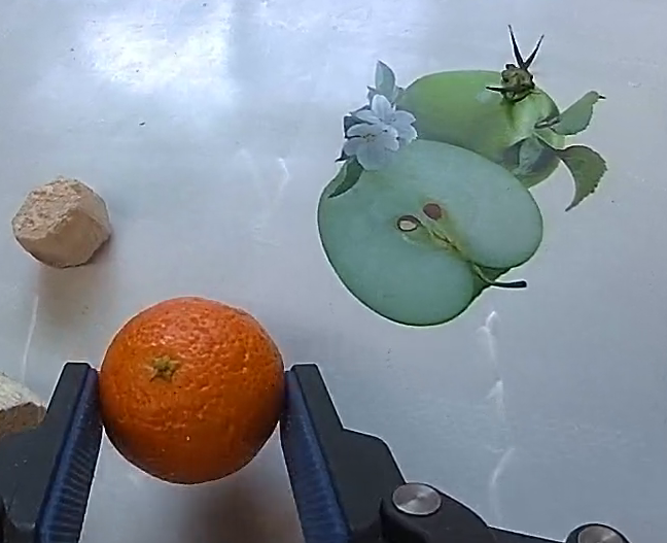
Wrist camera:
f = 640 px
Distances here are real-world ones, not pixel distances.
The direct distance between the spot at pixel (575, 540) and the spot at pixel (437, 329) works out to 7.7 centimeters.
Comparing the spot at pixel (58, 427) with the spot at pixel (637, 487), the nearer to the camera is the spot at pixel (58, 427).
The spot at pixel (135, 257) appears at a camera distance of 17.2 centimeters.
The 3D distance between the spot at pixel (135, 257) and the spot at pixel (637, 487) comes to 14.4 centimeters.
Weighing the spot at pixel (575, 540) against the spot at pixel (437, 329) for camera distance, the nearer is the spot at pixel (575, 540).
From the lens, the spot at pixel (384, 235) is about 16.7 centimeters away.
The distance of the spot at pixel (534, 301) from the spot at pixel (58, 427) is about 11.2 centimeters.
